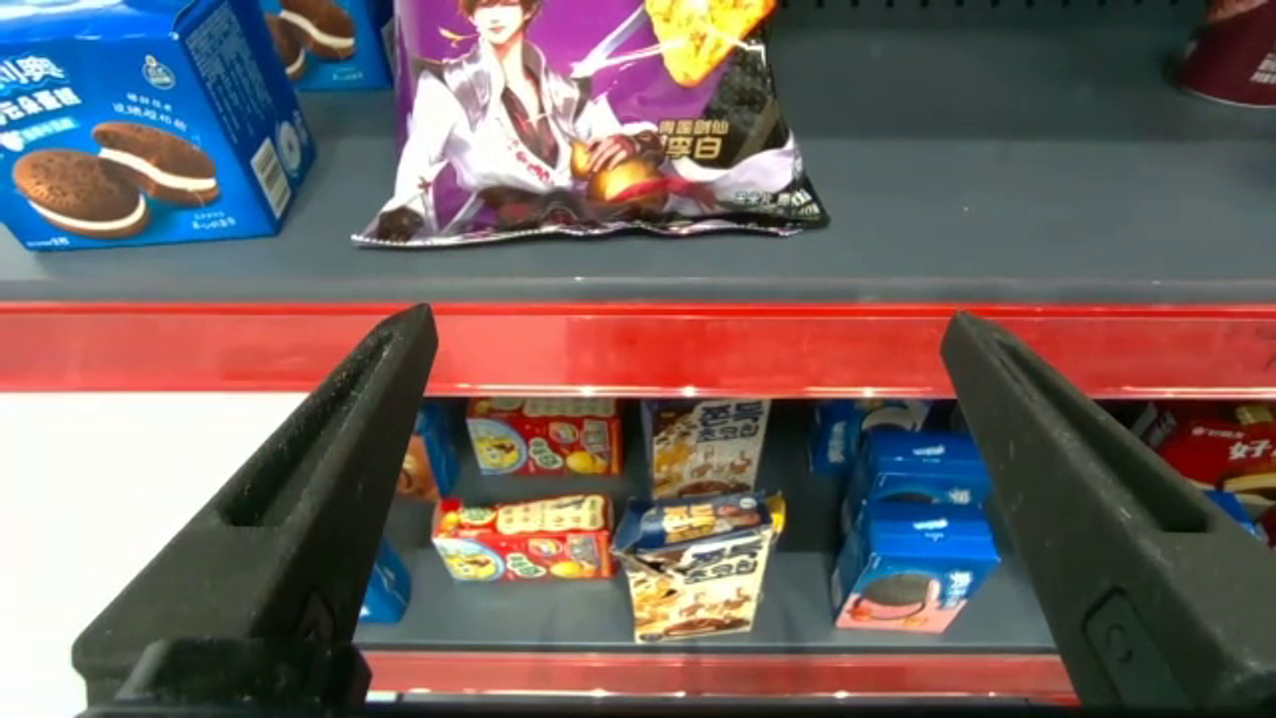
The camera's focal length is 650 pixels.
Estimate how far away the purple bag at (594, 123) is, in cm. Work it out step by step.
Actual size ≈ 14.6 cm
Opposite edges: (405, 123), (786, 123)
Apparent size = 786 - 405 = 381 px
Distance = focal length × actual size / apparent size = 650 × 14.6 / 381 = 24.9 cm
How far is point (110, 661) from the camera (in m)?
0.06
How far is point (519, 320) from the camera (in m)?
0.26
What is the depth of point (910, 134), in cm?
35.4
